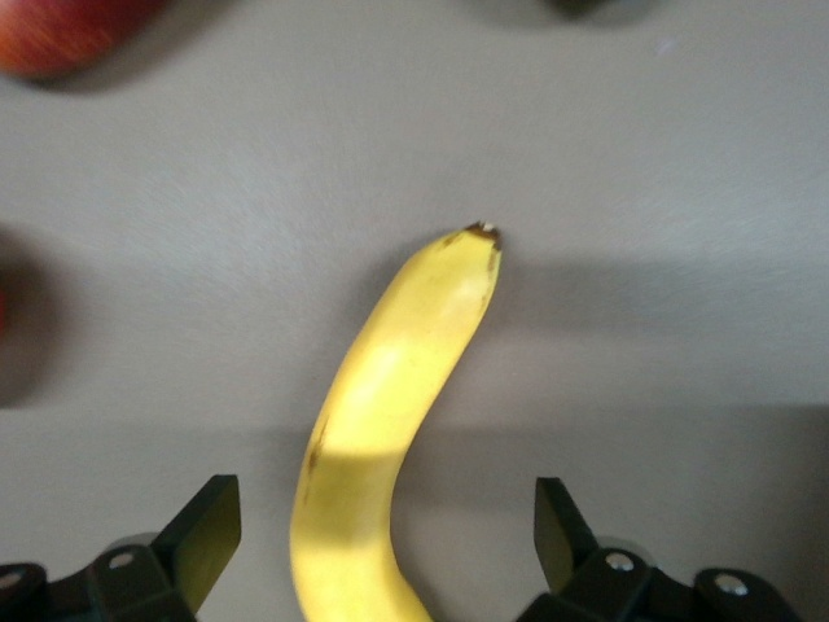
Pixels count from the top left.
**Question:** If we cropped this photo down to only its left half, would the apple at x=49, y=38 still be in it?
**Answer:** Yes

**Question:** Interpolating halfway from the apple at x=49, y=38 toward the banana at x=398, y=363, is the new point to the left or right of where you started?
**Answer:** Right

